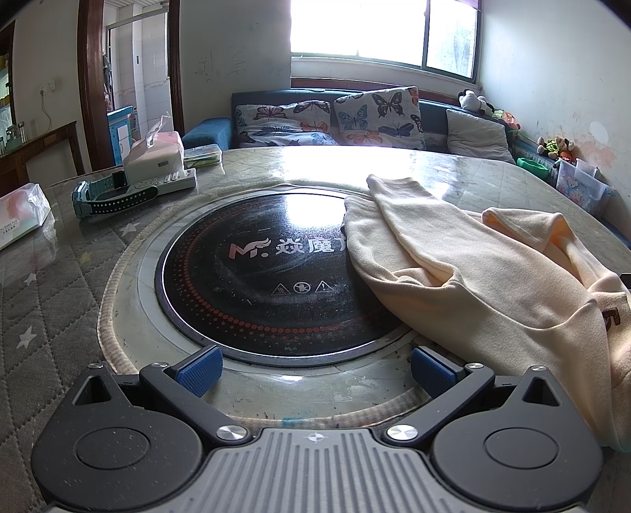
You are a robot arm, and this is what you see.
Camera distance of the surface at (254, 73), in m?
The camera is 1.687 m from the surface at (254, 73).
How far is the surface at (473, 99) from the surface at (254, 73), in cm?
Roughly 180.0 cm.
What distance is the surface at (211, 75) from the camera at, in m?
Around 1.624 m.
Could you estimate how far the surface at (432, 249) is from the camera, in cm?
It's 24.2 cm away.
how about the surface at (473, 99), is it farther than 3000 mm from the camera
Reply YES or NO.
NO
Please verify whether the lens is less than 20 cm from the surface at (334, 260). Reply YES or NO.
NO
